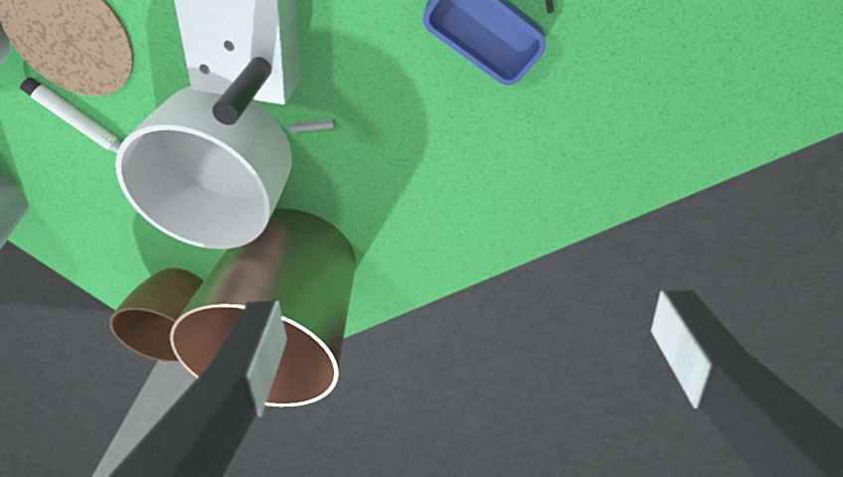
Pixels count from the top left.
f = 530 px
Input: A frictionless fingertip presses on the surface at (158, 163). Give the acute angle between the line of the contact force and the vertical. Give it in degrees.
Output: ~88 degrees
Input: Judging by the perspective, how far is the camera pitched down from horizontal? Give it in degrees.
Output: ~48 degrees
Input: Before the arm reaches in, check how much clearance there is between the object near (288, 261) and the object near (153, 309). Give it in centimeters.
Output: ~4.4 cm
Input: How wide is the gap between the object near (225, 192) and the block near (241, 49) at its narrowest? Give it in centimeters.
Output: ~1.4 cm
